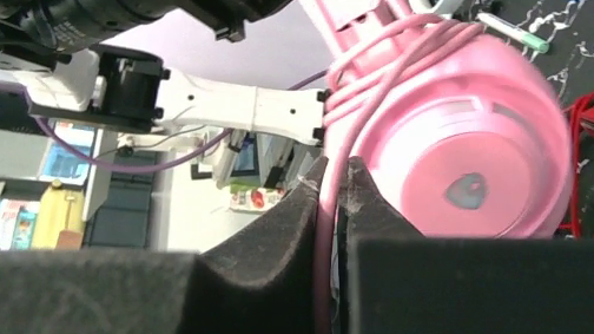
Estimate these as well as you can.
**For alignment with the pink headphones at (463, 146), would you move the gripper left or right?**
Going by the photo, right.

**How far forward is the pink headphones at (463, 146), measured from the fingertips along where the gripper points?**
About 27 millimetres.

